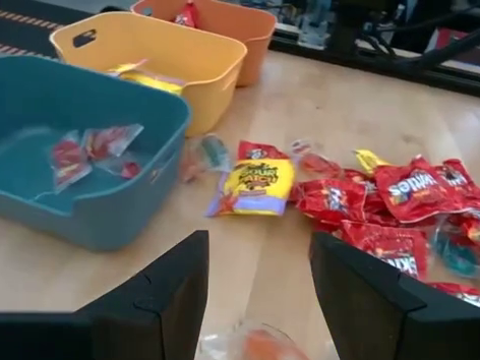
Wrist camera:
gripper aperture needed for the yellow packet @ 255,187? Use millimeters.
73 millimeters
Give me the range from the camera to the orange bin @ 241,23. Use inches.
21.7 inches
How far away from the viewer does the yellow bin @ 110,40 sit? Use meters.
0.432 meters
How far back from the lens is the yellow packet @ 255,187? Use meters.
0.306 meters
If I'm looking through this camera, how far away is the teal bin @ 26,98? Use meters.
0.331 meters
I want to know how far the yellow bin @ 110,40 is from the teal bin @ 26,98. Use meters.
0.152 meters
